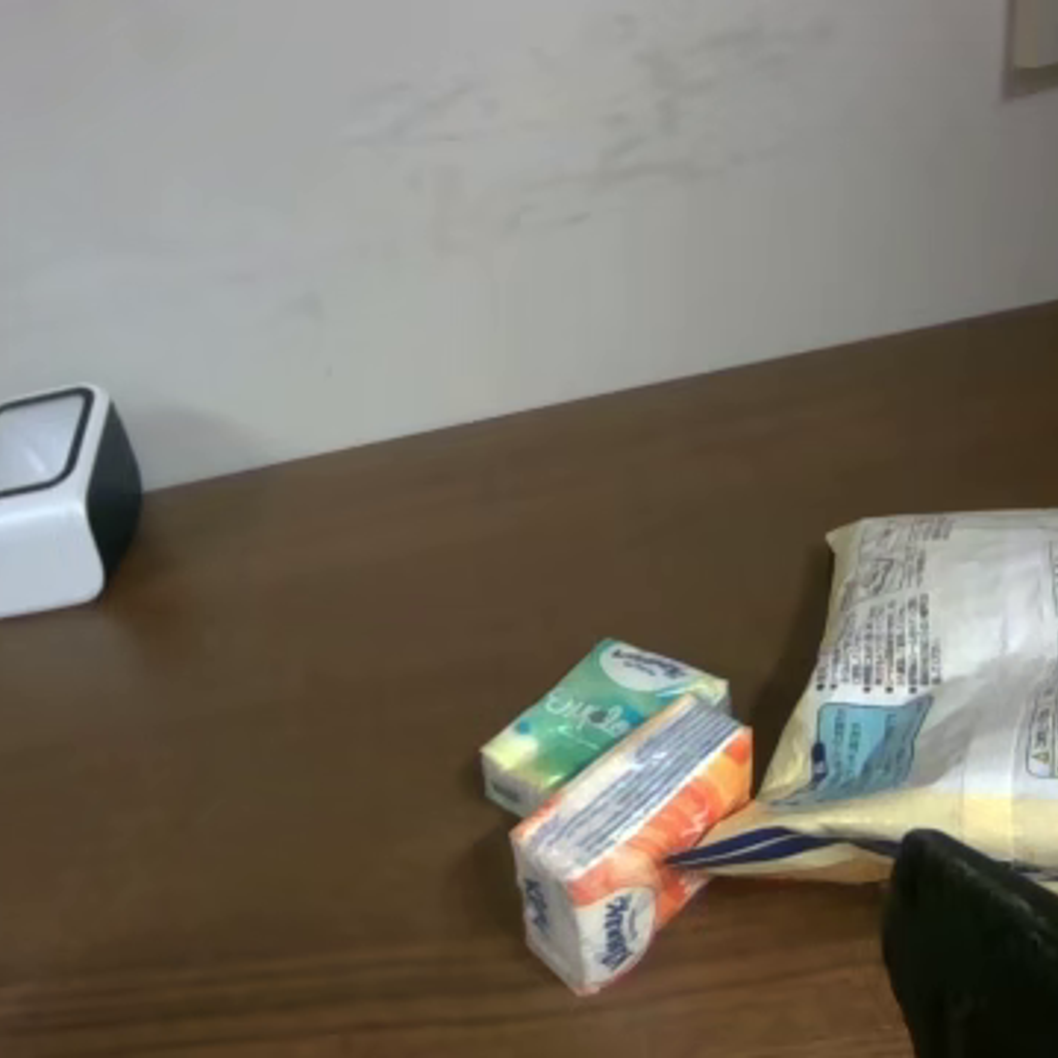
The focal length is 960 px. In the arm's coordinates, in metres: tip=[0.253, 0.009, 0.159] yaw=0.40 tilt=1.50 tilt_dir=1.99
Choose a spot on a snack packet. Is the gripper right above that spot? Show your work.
Snack packet: at (1024, 718)
Where the gripper would land: below the picture
Error right in the picture ≈ 0.124 m
Error up in the picture ≈ 0.111 m
Picture right, in the arm's axes = (cos(yaw), sin(yaw)) = (cos(0.40), sin(0.40)) = (0.921, 0.389)
Picture up, in the arm's axes = (-sin(yaw), cos(yaw)) = (-0.389, 0.921)
Move = error right × picture right + error up × picture up = 0.124 × (0.921, 0.389) + 0.111 × (-0.389, 0.921) = (0.071, 0.150) m
New position = tip + move = (0.253, 0.009) + (0.071, 0.150) = (0.324, 0.159) m
Length of the move = √(0.071² + 0.150²) = 0.166 m
Lined up (within 0.02 m)? 0.166 ≥ 0.02, so no
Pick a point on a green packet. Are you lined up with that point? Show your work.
Green packet: at (624, 680)
Where the gripper would land: below the picture
Error right in the picture ≈ 0.039 m
Error up in the picture ≈ 0.200 m
Picture right, in the arm's axes = (cos(yaw), sin(yaw)) = (cos(0.40), sin(0.40)) = (0.921, 0.389)
Picture up, in the arm's axes = (-sin(yaw), cos(yaw)) = (-0.389, 0.921)
Move = error right × picture right + error up × picture up = 0.039 × (0.921, 0.389) + 0.200 × (-0.389, 0.921) = (-0.042, 0.199) m
New position = tip + move = (0.253, 0.009) + (-0.042, 0.199) = (0.211, 0.208) m
Length of the move = √((-0.042)² + 0.199²) = 0.203 m
Lined up (within 0.02 m)? 0.203 ≥ 0.02, so no
